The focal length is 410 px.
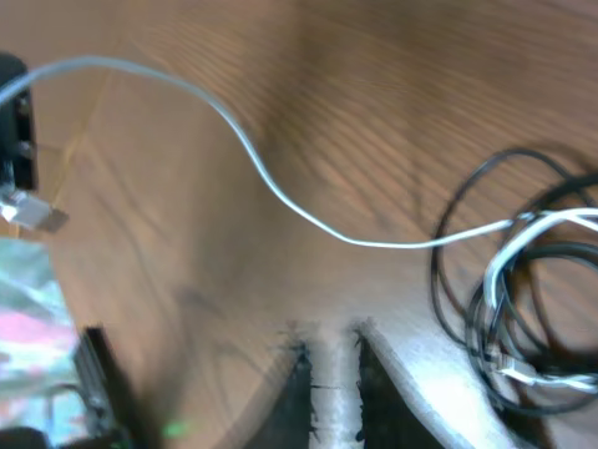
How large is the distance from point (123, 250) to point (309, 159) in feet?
1.195

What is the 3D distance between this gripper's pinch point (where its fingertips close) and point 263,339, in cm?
31.6

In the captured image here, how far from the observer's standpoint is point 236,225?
452mm

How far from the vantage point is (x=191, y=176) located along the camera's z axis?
1.721 feet

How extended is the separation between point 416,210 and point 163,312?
0.359 meters

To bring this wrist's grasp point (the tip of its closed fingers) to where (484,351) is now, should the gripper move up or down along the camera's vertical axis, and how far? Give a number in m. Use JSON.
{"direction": "down", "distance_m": 0.050}

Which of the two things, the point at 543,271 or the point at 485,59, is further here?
the point at 485,59

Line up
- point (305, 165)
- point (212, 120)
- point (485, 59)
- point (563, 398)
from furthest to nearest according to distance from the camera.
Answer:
point (212, 120), point (305, 165), point (485, 59), point (563, 398)

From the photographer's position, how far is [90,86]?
782mm

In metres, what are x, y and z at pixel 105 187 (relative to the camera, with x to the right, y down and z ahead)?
(-0.320, -0.061, 0.690)

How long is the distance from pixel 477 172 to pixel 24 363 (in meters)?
1.171

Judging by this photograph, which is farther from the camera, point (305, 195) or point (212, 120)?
point (212, 120)

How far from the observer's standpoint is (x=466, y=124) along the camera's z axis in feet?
0.960

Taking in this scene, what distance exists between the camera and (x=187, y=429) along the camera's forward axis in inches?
18.08

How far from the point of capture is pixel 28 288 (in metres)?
0.937

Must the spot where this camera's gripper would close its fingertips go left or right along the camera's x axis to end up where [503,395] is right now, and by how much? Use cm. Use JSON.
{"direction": "right", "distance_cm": 12.5}

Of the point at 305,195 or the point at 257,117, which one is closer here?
the point at 305,195

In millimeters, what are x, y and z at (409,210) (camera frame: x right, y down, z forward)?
(87, -11, 314)

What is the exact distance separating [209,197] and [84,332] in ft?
1.053

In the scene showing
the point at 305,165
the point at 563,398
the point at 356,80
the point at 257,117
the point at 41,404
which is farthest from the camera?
the point at 41,404

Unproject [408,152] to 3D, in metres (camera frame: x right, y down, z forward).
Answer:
(0.088, -0.058, 0.322)

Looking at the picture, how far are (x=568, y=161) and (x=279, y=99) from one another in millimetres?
286

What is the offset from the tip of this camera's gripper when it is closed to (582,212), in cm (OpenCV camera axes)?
(16.2, -4.1, 13.3)

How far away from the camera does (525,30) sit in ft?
0.895

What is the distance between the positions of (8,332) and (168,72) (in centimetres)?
76.3

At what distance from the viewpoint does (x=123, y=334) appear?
0.583 metres

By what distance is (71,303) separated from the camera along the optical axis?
712 millimetres
